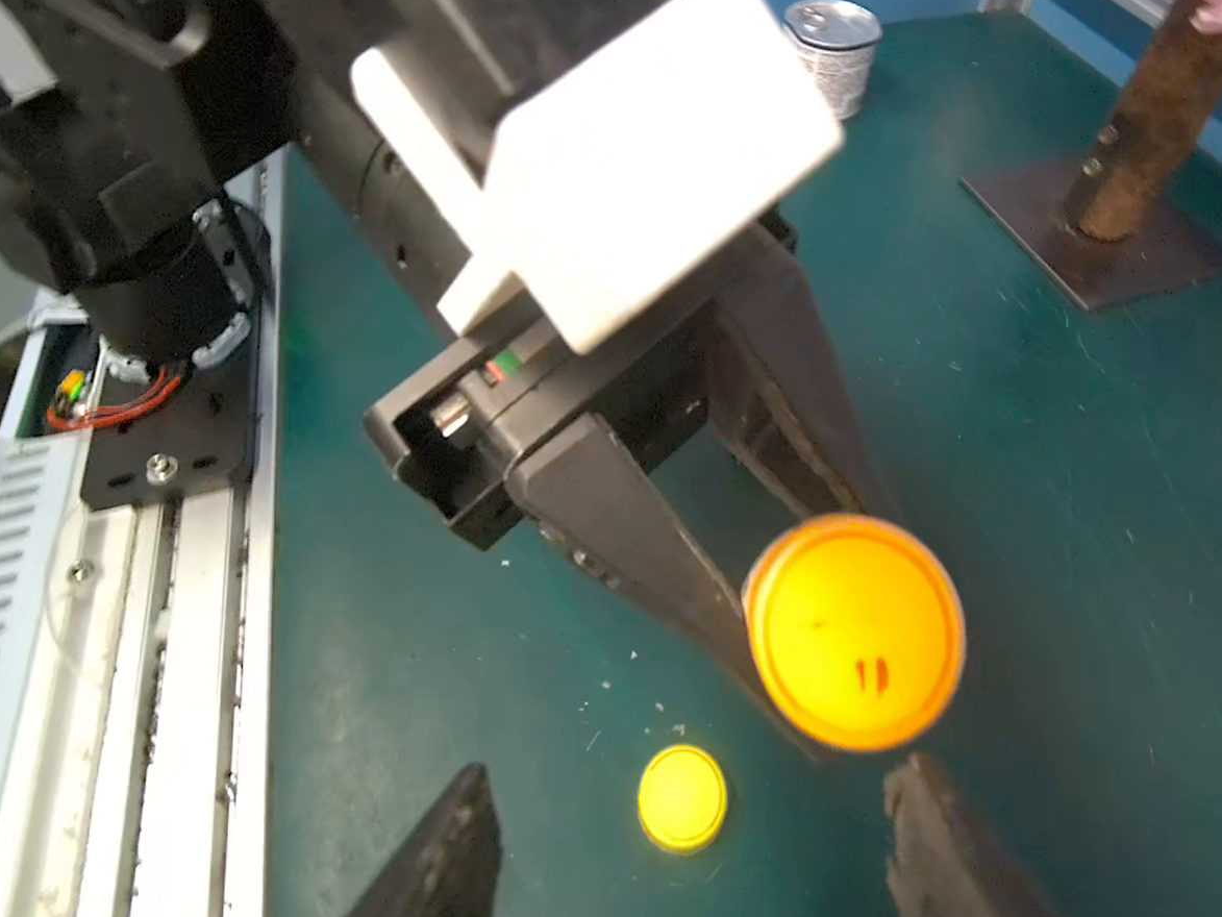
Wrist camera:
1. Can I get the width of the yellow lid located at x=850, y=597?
35mm
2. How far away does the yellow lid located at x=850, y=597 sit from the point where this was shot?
116mm
